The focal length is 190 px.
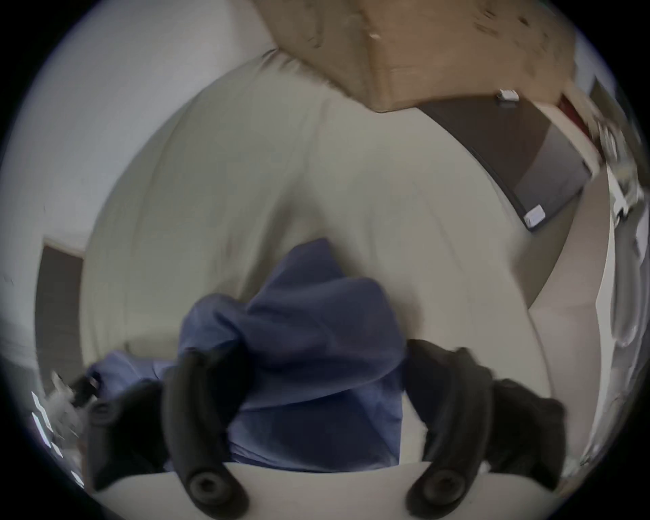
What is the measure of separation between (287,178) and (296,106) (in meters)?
0.110

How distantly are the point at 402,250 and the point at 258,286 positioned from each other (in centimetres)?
9.5

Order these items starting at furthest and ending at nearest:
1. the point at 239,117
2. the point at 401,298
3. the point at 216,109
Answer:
1. the point at 216,109
2. the point at 239,117
3. the point at 401,298

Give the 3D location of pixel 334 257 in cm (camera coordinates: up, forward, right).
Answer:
(0.2, 11.7, 0.6)

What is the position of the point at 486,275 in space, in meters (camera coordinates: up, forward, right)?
(-0.010, 0.092, 0.101)

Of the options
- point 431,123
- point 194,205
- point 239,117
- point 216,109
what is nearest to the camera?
point 431,123

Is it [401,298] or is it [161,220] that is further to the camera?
[161,220]

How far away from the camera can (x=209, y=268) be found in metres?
0.139

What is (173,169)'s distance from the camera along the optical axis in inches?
8.10

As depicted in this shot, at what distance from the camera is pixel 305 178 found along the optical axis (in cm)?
13.7

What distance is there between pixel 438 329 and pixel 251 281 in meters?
0.123

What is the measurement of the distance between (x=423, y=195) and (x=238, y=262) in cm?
13.8

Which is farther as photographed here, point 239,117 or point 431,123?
point 239,117

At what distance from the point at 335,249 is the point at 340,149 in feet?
0.275

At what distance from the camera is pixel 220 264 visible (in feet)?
0.449

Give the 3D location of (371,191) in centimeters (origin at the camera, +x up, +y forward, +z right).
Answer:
(4.6, 12.2, 3.2)

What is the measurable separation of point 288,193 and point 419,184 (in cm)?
9.5

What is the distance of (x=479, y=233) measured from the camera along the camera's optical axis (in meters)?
0.098

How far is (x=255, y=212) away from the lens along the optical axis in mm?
140

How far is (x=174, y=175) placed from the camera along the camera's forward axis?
199 mm

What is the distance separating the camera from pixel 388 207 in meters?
0.117

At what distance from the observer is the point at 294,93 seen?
0.582 ft

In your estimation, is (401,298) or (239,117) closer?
(401,298)
